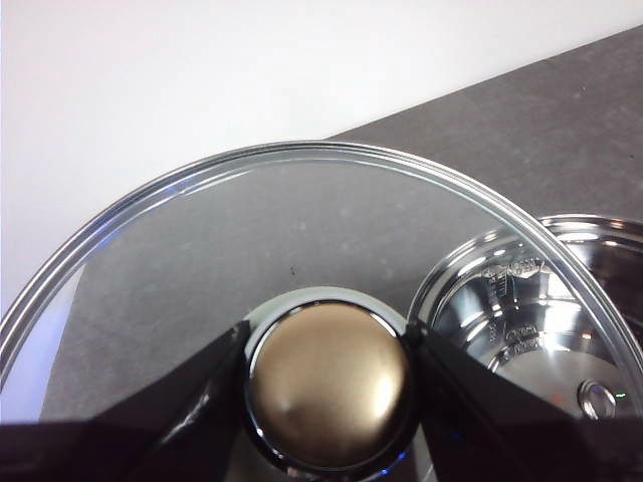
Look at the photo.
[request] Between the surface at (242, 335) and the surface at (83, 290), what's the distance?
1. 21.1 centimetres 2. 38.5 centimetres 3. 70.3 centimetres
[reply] 3
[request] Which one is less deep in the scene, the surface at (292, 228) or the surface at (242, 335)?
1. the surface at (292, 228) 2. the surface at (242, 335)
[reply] 2
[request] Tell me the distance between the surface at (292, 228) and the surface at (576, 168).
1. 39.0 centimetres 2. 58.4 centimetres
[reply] 1
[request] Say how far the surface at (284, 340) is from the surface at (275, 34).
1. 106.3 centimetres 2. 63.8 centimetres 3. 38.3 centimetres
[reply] 2
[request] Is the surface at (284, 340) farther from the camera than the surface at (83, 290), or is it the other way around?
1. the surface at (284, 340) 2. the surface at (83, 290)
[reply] 2
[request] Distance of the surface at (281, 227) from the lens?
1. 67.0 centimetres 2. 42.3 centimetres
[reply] 1
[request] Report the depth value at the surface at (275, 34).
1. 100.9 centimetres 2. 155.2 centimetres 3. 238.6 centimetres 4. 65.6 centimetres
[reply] 4
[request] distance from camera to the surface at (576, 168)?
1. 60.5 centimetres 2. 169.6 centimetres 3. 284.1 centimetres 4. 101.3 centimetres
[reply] 1
